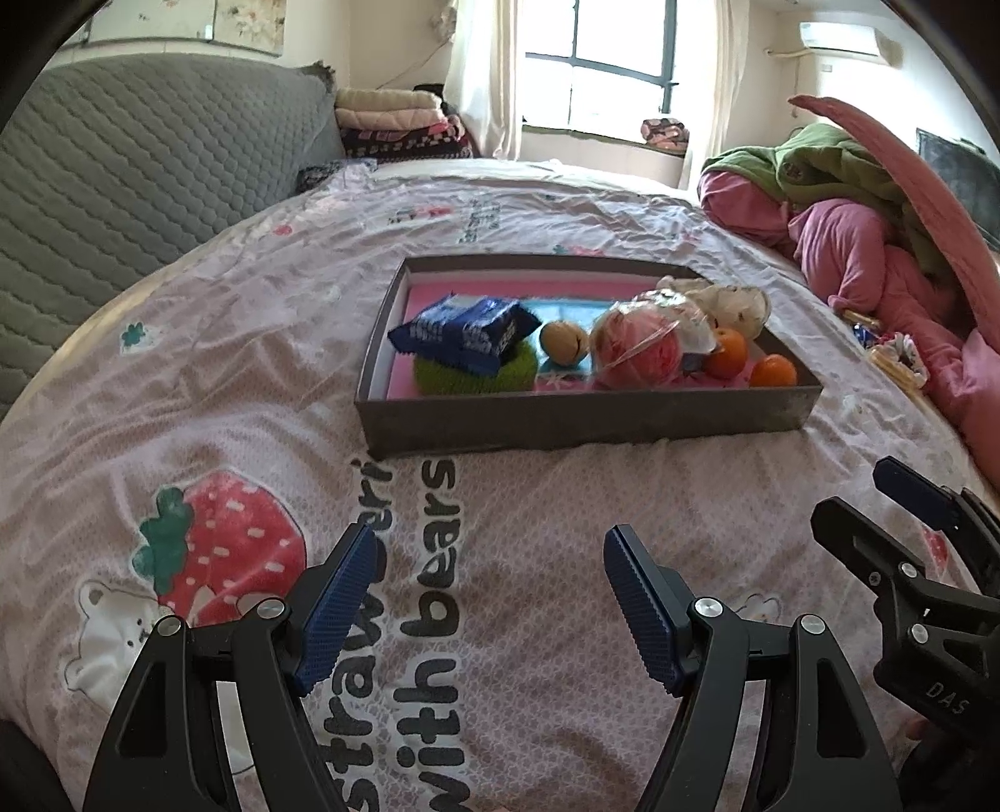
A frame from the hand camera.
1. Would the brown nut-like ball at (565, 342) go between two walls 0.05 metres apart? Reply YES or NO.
YES.
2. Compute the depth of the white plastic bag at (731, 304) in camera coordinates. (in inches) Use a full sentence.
In this image, the depth of the white plastic bag at (731, 304) is roughly 9.5 inches.
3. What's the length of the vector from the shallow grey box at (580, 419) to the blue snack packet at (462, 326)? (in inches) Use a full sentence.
The distance from the shallow grey box at (580, 419) to the blue snack packet at (462, 326) is 3.0 inches.
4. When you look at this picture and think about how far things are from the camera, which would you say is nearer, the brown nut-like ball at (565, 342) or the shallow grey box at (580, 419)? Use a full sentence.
In this photo, of the brown nut-like ball at (565, 342) and the shallow grey box at (580, 419), the one closer to the camera is the shallow grey box.
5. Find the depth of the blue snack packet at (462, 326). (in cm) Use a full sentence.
In camera coordinates, the blue snack packet at (462, 326) has a depth of 19.6 centimetres.
